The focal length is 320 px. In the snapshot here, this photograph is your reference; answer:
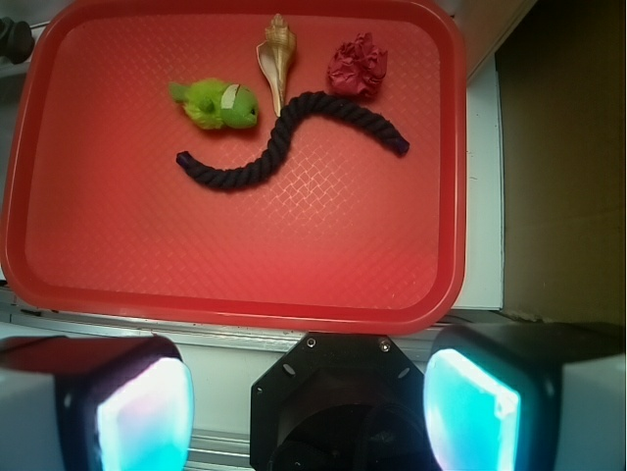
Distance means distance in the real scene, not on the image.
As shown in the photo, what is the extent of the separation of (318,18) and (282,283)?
257mm

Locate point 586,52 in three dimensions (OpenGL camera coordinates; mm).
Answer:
(192, 125, -187)

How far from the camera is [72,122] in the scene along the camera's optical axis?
0.301 metres

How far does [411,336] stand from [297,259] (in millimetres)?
122

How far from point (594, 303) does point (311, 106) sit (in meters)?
0.262

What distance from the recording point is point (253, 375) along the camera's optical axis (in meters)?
0.285

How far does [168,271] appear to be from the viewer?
0.952 feet

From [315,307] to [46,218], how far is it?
0.269 meters

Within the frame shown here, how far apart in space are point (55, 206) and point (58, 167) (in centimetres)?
3.8

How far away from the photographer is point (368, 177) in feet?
0.961

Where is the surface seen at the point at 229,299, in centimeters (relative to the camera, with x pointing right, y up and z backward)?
(-6.1, -5.3, -28.8)

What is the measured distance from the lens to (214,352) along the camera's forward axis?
0.943 feet

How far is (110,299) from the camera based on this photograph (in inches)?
11.17

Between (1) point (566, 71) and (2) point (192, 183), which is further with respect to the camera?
(2) point (192, 183)

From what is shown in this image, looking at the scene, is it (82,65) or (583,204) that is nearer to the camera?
(583,204)

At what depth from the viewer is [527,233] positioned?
0.262 metres

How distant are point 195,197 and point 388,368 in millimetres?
225

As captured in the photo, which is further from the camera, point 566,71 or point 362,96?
point 362,96

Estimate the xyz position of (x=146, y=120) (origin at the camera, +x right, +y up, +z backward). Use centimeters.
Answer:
(-14.4, 11.4, -30.0)

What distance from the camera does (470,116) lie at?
0.979 ft

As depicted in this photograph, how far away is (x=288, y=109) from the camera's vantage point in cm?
28.7
